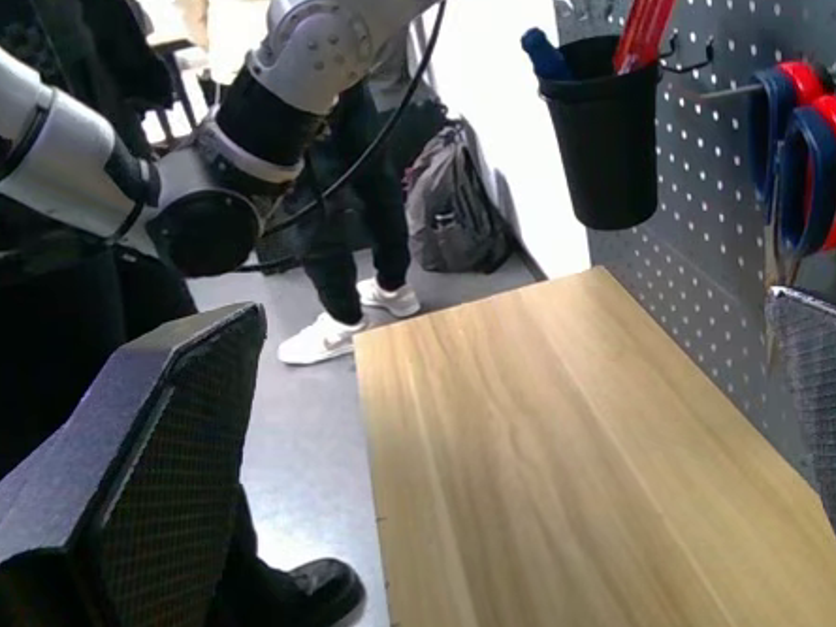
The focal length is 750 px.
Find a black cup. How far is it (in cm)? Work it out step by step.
Position in the image: (618, 187)
Endpoints: (556, 132), (654, 132)
Size in pixels = 654 - 556 = 98 px
True size: about 6.1 cm
Distance from the camera = focal length * true size / size in pixels = 750 * 6.1 / 98 = 46.7 cm
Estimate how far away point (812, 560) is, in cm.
43.4
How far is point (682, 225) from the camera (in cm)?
61.3
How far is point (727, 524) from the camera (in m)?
0.470
